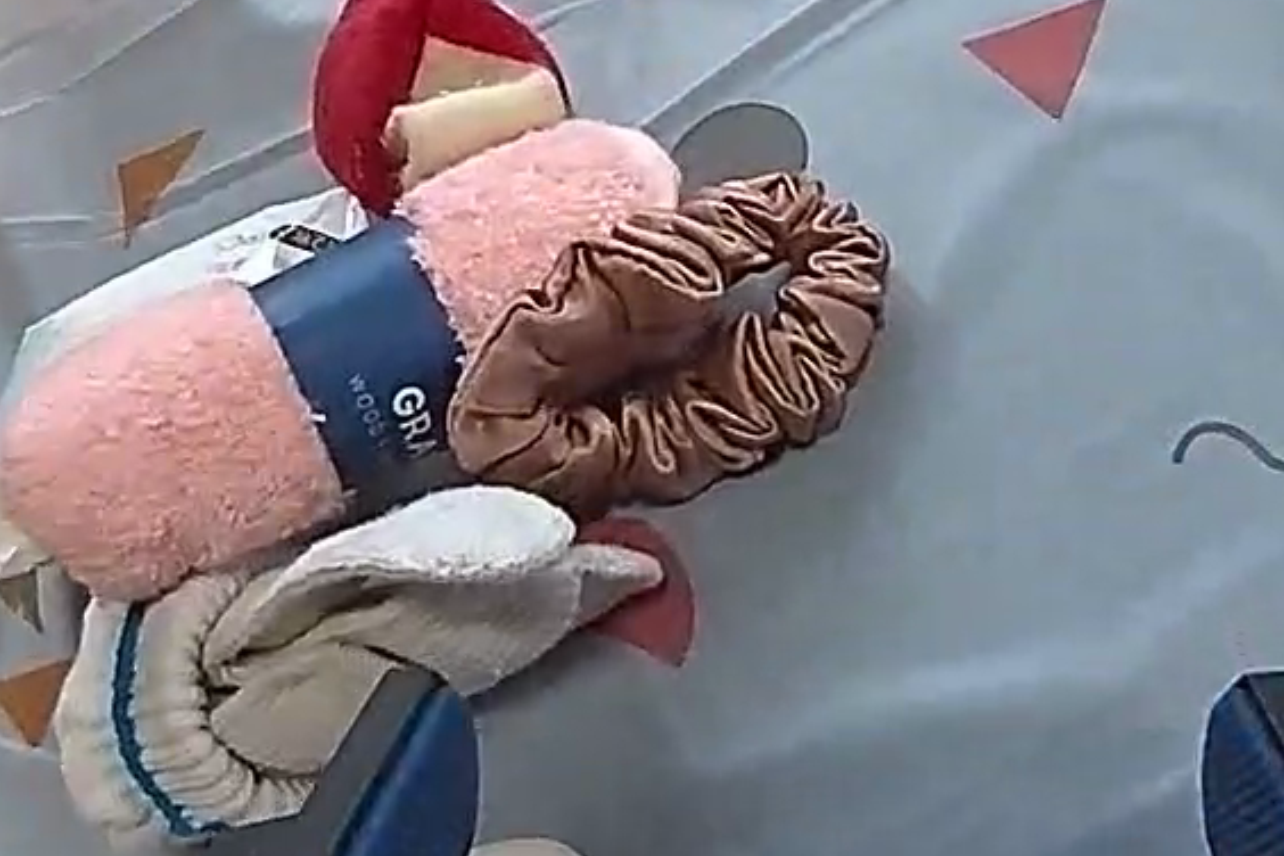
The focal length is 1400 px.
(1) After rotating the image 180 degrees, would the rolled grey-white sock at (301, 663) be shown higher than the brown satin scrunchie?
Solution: yes
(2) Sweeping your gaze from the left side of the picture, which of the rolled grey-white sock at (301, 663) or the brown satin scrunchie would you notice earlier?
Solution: the rolled grey-white sock
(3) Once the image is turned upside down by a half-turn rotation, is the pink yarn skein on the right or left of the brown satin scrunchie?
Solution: right
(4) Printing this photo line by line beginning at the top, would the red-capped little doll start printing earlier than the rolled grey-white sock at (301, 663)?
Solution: yes
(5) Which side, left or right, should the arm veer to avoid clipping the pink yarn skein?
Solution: right
